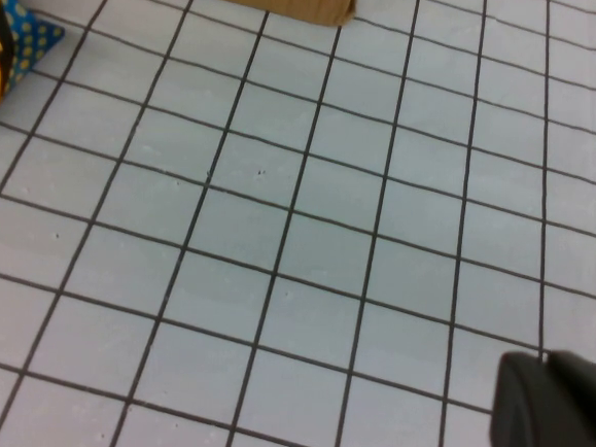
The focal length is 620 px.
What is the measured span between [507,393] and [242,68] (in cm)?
31.3

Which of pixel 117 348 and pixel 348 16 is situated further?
pixel 348 16

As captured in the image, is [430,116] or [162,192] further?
[430,116]

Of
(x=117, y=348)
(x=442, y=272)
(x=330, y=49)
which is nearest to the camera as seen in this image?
(x=117, y=348)

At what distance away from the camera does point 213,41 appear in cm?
39.3

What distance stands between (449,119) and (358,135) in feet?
0.21

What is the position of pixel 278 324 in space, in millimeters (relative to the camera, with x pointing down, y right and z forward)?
(51, -10, 312)

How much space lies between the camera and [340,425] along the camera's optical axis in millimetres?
294

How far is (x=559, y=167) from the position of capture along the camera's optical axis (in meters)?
0.40

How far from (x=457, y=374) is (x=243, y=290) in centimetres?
11.6

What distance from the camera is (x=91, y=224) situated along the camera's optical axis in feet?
1.04

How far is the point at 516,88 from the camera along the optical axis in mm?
425

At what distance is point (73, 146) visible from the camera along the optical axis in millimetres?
338

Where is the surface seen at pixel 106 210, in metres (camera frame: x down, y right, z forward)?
(-0.007, -0.099, 0.324)

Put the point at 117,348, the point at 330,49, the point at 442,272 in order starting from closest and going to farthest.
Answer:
the point at 117,348 → the point at 442,272 → the point at 330,49

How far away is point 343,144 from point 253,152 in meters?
0.06

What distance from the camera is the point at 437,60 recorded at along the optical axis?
0.42 m

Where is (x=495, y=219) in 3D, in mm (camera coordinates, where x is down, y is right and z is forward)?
(-2, 116, 368)

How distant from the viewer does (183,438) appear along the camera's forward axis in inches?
10.94

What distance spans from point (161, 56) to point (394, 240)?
178 millimetres

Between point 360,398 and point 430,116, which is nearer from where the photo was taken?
point 360,398

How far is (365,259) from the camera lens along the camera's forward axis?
340 millimetres

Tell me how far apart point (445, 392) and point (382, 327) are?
4.4 cm
